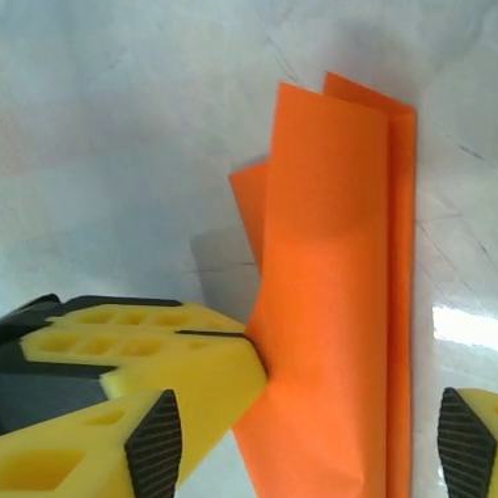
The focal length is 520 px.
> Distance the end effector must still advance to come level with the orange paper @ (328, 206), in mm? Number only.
35
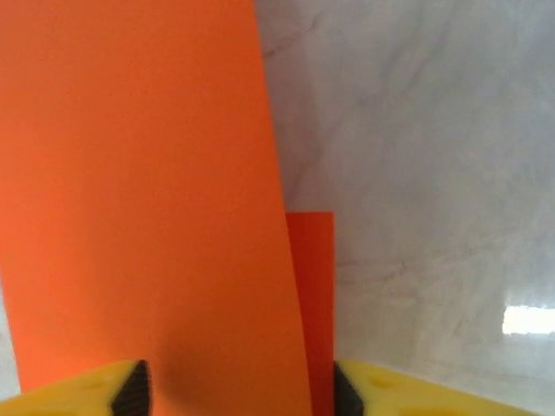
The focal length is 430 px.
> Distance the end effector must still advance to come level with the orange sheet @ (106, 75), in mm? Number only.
28
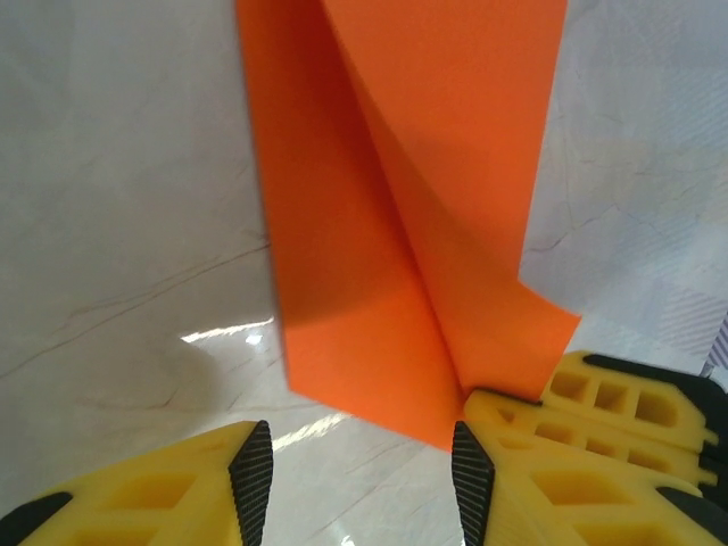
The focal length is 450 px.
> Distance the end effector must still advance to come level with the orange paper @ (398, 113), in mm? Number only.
39
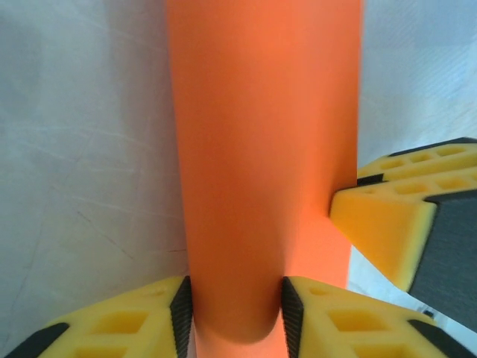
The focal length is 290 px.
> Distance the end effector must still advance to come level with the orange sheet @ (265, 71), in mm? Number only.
15
